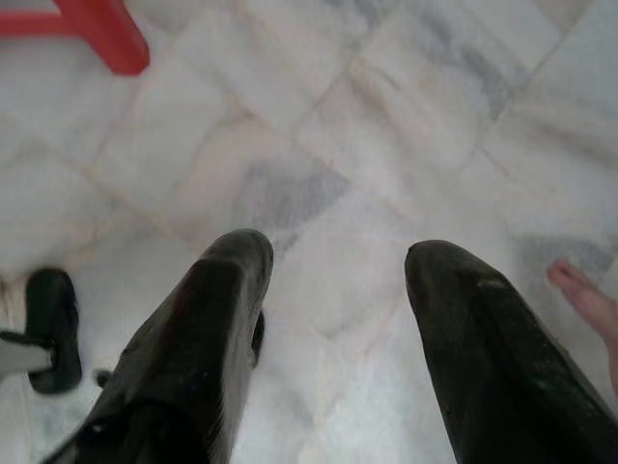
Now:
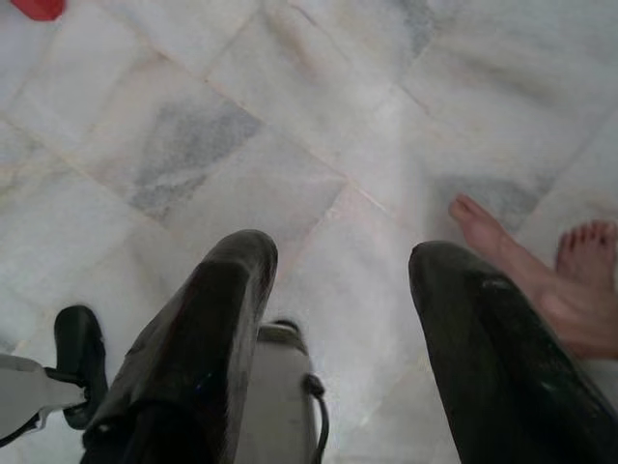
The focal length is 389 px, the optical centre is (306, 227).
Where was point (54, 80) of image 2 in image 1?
[138, 136]
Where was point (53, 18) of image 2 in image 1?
[138, 73]
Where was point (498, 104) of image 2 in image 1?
[570, 168]
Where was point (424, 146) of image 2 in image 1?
[505, 207]
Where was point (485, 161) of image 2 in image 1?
[562, 222]
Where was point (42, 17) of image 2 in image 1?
[127, 72]
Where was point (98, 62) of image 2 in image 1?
[183, 118]
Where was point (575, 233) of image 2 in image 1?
out of view
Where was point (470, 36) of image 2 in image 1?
[541, 103]
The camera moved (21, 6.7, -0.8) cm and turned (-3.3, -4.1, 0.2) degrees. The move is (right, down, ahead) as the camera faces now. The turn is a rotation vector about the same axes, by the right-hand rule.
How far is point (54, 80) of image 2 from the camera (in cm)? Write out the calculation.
Match in image 1: (138, 136)
Lens distortion: small
Corrected for the turn = (138, 136) rotated by (3.3, 4.1, -0.2) degrees = (168, 115)
Disparity in x = 168 - 54 = 114 px
Pixels from centre = 168 - 306 = -138 px
Depth = (focal length * move right - pixels from centre * move ahead) / disparity = (389 * 21 - (-138) * (-0.8)) / 114 = (8169 - 110.4) / 114 = 8058.6 / 114 = 70.7 cm
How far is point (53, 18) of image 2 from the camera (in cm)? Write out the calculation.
Match in image 1: (138, 73)
Lens distortion: small
Corrected for the turn = (138, 73) rotated by (3.3, 4.1, -0.2) degrees = (166, 52)
Disparity in x = 166 - 53 = 113 px
Pixels from centre = 166 - 306 = -140 px
Depth = (focal length * move right - pixels from centre * move ahead) / disparity = (389 * 21 - (-140) * (-0.8)) / 113 = (8169 - 112) / 113 = 8057 / 113 = 71.3 cm
